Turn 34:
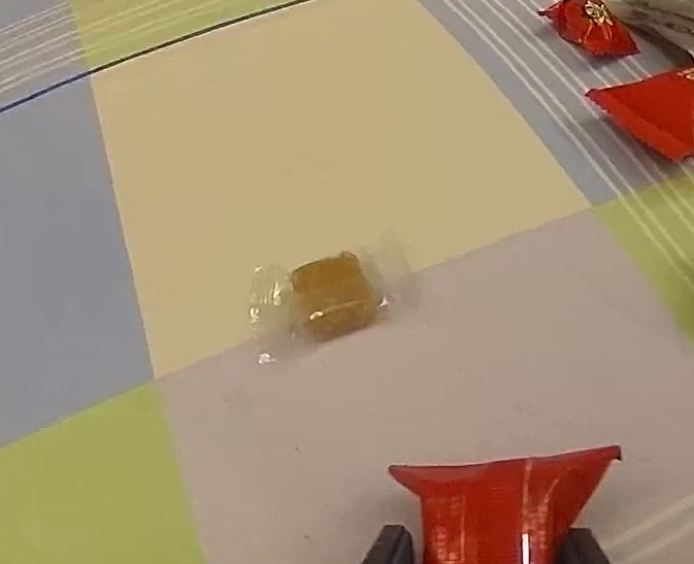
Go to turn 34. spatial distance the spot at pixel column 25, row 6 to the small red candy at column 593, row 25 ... 30.2 centimetres
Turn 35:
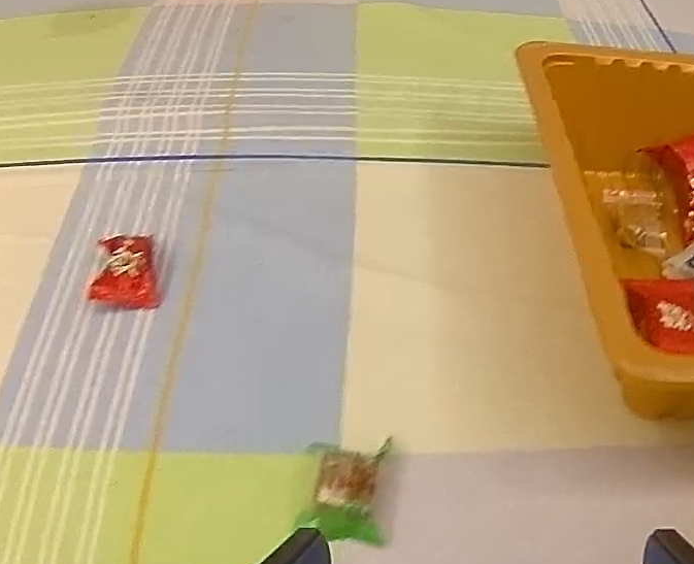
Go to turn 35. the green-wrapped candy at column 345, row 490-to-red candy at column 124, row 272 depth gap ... 7.4 centimetres
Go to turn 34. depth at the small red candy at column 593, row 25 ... 28.7 centimetres
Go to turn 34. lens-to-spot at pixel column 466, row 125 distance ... 27.6 centimetres
